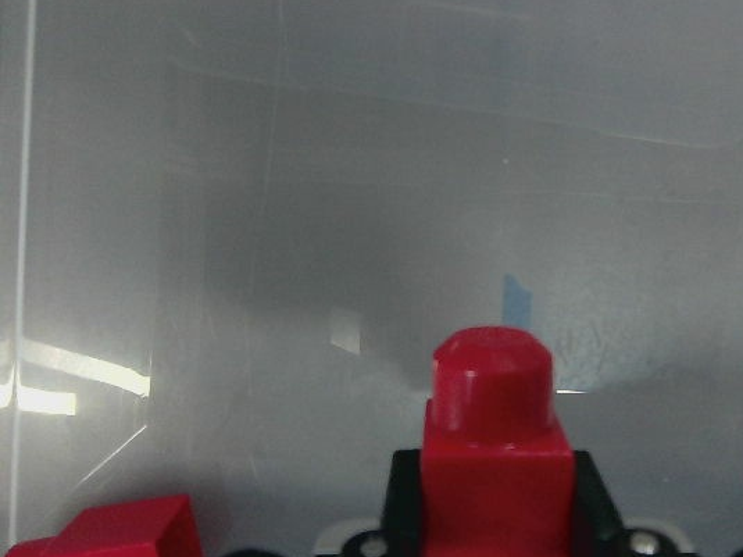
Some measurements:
Query: Determine, in the wrist camera frame, whether the TCP must shift up or down to point straight at the red block located at [497, 457].
Result: Up.
